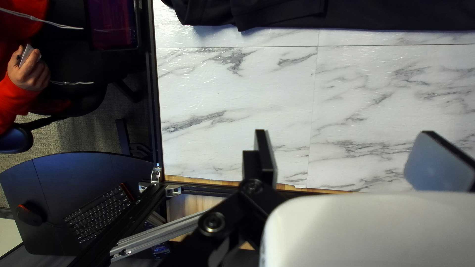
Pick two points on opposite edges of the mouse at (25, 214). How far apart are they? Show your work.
Physical span ≈ 9.7 cm
Opposite edges: (16, 209), (40, 224)
Apparent span = sqrt((40 - 16)^2 + (224 - 209)^2) = 28 px
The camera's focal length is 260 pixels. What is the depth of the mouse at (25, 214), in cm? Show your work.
Distance from the camera = focal length * physical span / apparent span = 260 * 9.7 / 28 = 90.1 cm
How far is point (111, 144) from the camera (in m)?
1.57
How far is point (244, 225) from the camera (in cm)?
10.1
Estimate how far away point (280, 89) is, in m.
0.49
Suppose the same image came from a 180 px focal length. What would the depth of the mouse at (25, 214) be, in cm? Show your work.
Distance from the camera = focal length * physical span / apparent span = 180 * 9.7 / 28 = 62.4 cm
